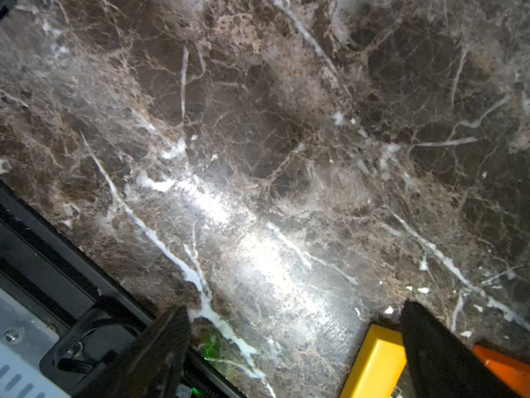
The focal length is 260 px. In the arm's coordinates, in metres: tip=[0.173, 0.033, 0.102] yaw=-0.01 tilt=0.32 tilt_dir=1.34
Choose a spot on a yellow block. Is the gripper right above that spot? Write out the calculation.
Yellow block: at (380, 363)
Spot straight below the gripper: (282, 222)
Error right in the image ≈ 0.071 m
Error up in the image ≈ -0.099 m
Image right, in the arm's axes = (cos(yaw), sin(yaw)) = (cos(-0.01), sin(-0.01)) = (1.000, -0.010)
Image up, in the arm's axes = (-sin(yaw), cos(yaw)) = (0.010, 1.000)
Move = error right × image right + error up × image up = 0.071 × (1.000, -0.010) + (-0.099) × (0.010, 1.000) = (0.070, -0.100) m
Target = tip + move = (0.173, 0.033) + (0.070, -0.100) = (0.243, -0.067) m
Distance to move = √(0.070² + (-0.100)²) = 0.122 m
Lined up (within 0.02 m)? 0.122 ≥ 0.02, so no
